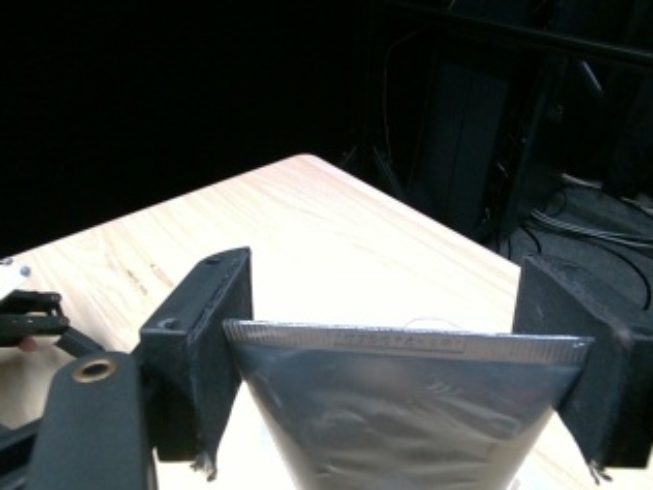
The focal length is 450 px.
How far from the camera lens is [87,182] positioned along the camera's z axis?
86.7 centimetres

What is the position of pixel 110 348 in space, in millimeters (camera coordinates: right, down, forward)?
(-196, 94, 412)

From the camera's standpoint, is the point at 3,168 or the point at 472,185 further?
the point at 472,185

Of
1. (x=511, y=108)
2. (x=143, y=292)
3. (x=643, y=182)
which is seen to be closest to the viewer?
(x=143, y=292)

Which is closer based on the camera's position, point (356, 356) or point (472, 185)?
point (356, 356)

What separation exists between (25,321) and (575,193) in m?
2.05

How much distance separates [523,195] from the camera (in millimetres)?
1478

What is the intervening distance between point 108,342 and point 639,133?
199.7 centimetres

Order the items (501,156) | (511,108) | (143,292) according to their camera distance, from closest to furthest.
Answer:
(143,292) < (511,108) < (501,156)

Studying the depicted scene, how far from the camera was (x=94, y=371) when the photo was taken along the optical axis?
0.206 ft

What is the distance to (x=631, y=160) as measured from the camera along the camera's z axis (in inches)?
69.64

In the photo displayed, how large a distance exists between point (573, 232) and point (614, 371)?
6.040 ft

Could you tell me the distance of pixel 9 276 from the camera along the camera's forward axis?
30.9 cm

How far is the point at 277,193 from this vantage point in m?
0.63

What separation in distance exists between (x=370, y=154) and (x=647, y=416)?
5.045 ft

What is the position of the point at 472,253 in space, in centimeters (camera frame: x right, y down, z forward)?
(17.2, 1.0, 52.5)

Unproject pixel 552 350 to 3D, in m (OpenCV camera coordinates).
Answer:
(0.035, 0.016, 0.068)

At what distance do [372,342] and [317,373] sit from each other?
0.01 m

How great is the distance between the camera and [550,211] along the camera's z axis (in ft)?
5.87

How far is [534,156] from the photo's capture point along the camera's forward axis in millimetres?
1357

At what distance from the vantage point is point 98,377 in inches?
2.41

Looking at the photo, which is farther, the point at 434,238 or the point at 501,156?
the point at 501,156

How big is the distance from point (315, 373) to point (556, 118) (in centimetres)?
134.7
